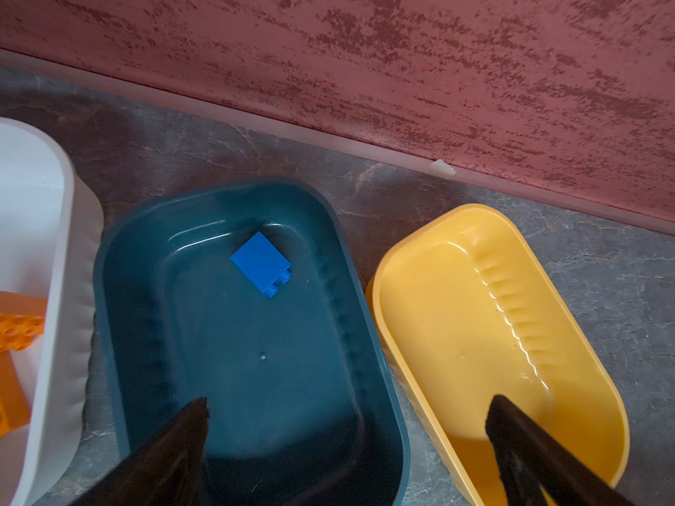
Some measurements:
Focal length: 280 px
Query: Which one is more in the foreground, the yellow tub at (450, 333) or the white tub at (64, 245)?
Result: the white tub
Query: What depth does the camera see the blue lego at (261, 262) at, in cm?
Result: 23.6 cm
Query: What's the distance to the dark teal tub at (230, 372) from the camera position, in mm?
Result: 240 mm
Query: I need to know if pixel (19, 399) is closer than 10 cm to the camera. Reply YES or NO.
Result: NO
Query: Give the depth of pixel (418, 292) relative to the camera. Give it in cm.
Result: 29.0 cm
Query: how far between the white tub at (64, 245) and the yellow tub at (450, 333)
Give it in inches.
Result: 12.3 in
